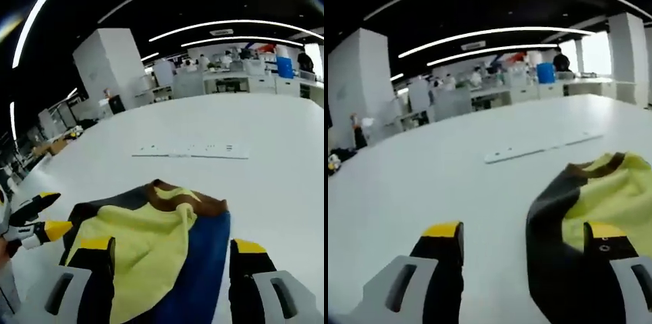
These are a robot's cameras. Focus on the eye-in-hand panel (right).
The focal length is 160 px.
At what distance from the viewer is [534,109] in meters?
0.68

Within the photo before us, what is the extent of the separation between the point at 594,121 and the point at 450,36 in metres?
5.09

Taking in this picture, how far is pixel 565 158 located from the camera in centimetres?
28.3

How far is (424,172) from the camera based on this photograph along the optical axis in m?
0.36

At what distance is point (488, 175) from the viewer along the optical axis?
0.29 metres

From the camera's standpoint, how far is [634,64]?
2.20m

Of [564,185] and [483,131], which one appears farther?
[483,131]

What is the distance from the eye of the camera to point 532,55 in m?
5.17

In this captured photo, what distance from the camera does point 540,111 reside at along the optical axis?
2.066 feet

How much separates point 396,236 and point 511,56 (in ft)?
21.54

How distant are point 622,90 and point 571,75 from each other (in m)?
1.51

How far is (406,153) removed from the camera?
52.0 centimetres

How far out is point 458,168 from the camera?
0.34 metres

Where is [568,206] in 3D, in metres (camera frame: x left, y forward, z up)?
(-0.078, 0.149, -0.046)

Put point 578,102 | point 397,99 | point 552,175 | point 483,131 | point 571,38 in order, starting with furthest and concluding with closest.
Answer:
point 571,38 > point 397,99 > point 578,102 > point 483,131 > point 552,175

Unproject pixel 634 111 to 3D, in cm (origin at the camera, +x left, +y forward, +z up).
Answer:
(-57.7, 44.8, 20.4)

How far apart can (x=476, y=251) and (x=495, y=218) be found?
0.05 m

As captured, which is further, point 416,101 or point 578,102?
point 416,101

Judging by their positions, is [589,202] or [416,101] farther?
[416,101]

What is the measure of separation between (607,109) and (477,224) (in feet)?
2.17

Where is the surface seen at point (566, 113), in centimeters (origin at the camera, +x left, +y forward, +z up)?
(-27.6, 53.8, 18.0)

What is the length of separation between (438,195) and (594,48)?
6.17 meters

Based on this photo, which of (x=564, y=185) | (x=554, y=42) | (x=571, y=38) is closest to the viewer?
(x=564, y=185)
